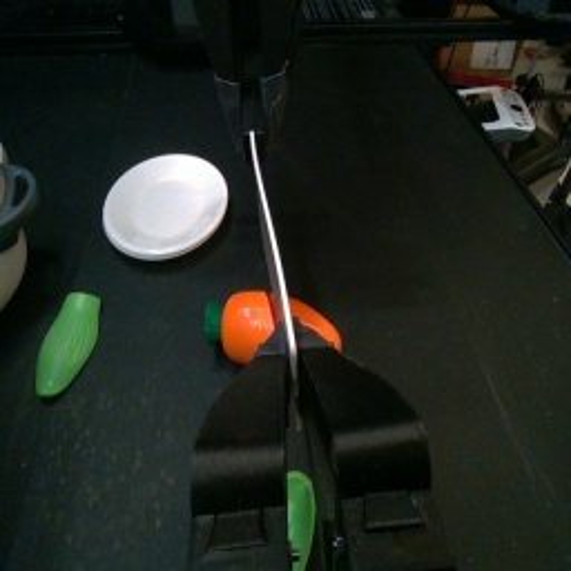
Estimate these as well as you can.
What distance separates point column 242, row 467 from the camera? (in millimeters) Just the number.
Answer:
71
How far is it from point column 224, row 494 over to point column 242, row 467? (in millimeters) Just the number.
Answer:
5
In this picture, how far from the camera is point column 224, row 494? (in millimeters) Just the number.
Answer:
70
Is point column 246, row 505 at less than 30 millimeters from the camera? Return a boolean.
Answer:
false
